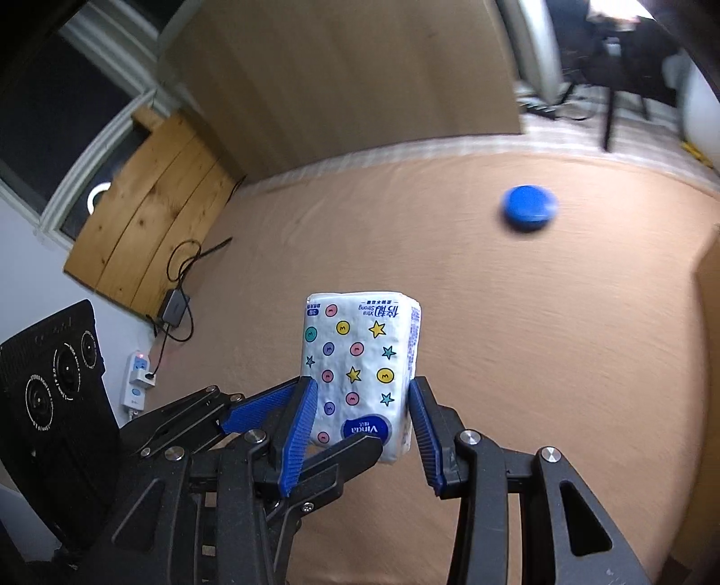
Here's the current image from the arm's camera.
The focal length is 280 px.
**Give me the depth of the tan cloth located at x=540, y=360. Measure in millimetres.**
168

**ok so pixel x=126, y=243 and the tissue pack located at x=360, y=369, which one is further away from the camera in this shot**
pixel x=126, y=243

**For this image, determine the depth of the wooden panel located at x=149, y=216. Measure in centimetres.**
43.2

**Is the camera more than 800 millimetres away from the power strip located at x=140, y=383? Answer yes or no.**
No.

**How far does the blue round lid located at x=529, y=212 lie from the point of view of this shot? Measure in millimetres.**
204

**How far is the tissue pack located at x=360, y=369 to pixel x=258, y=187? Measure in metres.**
0.552

